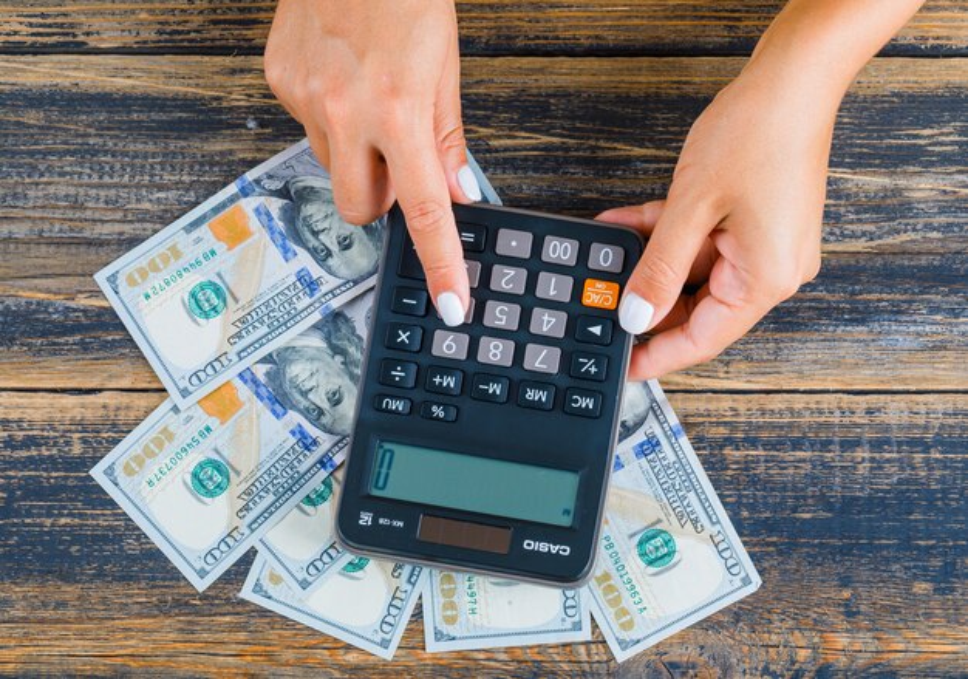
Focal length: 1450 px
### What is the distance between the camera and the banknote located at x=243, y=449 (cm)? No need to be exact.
60 centimeters.

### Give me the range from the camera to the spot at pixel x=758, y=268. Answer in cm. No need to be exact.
53 centimeters.

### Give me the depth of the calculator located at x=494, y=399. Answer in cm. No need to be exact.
57 centimeters.

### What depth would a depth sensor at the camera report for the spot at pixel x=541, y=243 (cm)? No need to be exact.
57 centimeters.

